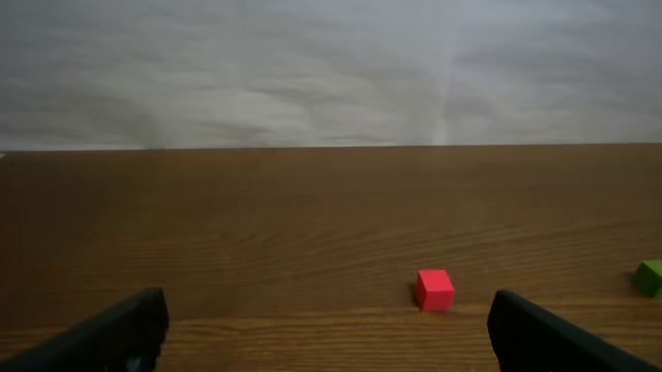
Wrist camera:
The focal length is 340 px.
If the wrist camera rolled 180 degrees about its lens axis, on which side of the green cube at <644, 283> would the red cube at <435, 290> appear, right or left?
Right.
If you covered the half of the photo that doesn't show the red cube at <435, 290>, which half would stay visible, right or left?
Right.
